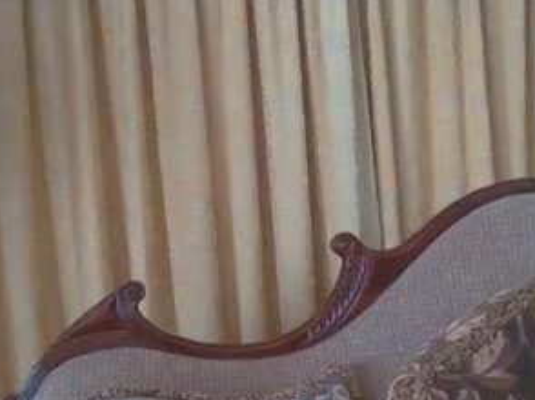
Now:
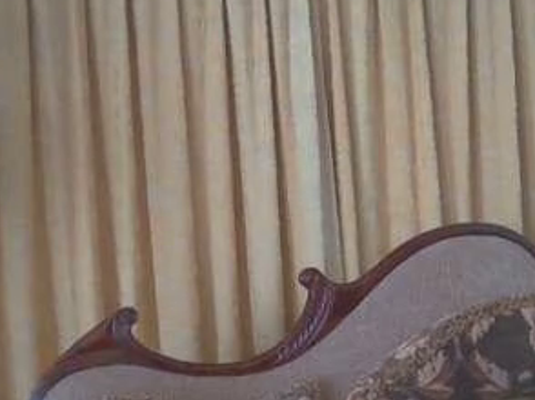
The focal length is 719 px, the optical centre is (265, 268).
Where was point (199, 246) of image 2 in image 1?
[218, 208]
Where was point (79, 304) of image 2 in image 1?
[85, 275]
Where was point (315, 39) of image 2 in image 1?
out of view
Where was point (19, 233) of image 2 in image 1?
[16, 196]
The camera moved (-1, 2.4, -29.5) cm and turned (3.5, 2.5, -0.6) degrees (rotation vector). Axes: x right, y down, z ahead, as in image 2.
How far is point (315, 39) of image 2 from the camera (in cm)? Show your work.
Match in image 1: out of view, so can't triangulate
Depth ≈ 267.4 cm
